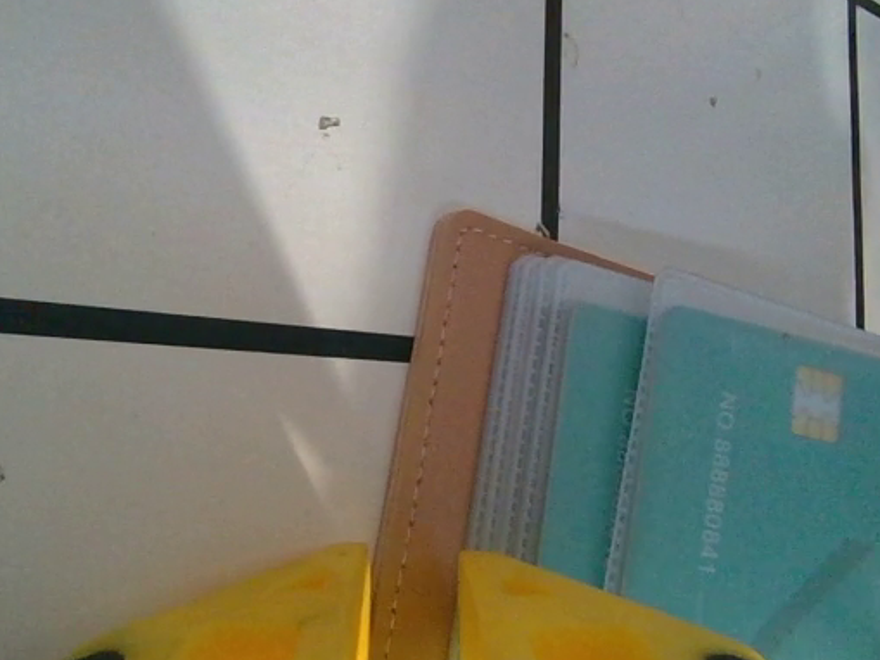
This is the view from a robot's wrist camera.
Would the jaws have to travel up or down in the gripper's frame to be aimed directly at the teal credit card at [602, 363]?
up
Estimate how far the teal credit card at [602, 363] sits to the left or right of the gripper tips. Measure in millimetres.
right by 29
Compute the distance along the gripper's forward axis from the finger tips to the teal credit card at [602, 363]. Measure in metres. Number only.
0.023
